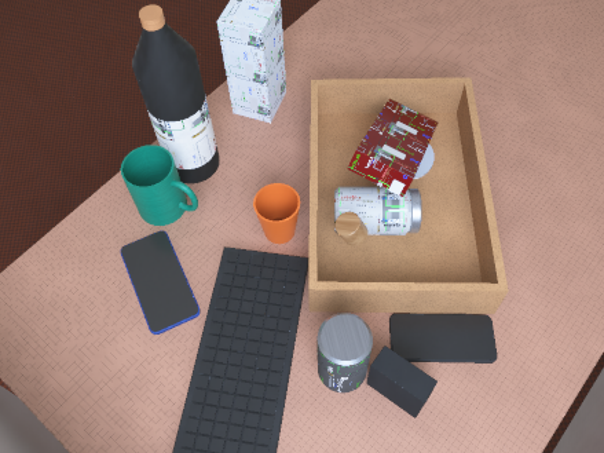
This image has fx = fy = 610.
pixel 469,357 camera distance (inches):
33
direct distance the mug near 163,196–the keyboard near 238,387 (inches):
12
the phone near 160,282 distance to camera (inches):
35
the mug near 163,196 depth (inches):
35
